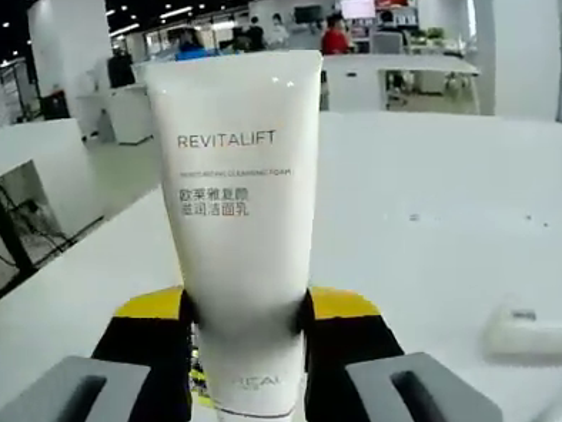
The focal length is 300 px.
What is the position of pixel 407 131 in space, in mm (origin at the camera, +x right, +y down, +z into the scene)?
(328, -189, 708)

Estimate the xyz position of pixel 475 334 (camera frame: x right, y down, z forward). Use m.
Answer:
(0.192, 0.129, 0.234)

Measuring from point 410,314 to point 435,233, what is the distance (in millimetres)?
144

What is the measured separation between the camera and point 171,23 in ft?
14.543

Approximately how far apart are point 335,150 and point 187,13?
17.671 ft

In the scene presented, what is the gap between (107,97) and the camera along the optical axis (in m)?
3.047

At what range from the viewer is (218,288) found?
3.87 inches

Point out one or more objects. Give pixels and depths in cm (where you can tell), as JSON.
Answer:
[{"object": "white REVITALIFT tube", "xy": [237, 178], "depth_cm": 8.7}, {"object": "white bottle", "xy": [538, 332]}]

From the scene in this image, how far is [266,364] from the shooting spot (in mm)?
112

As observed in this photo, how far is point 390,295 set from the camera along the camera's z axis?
30.2 centimetres

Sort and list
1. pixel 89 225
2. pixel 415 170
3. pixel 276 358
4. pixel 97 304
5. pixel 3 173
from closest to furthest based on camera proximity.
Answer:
1. pixel 276 358
2. pixel 97 304
3. pixel 415 170
4. pixel 3 173
5. pixel 89 225

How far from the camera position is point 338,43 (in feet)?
11.780

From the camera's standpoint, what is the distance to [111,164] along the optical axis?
2.786m

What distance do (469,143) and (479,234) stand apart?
36.1 cm

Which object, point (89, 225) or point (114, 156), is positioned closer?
point (89, 225)

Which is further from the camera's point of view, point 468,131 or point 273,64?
point 468,131

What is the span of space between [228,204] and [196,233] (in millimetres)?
15

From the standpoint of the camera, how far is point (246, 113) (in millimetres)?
82
